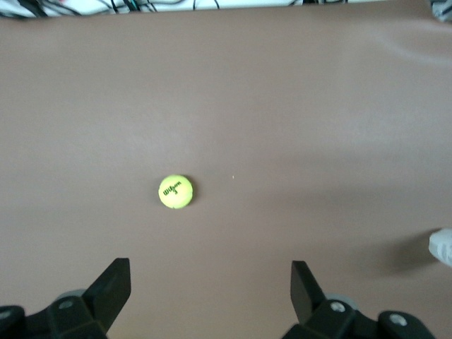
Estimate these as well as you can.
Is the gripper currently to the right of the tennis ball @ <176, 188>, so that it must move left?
yes
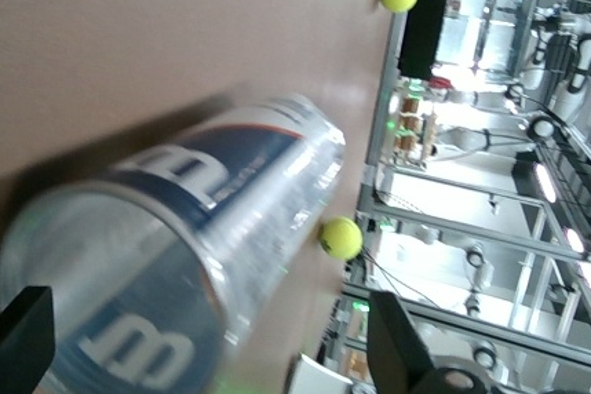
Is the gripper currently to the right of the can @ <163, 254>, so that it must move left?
yes
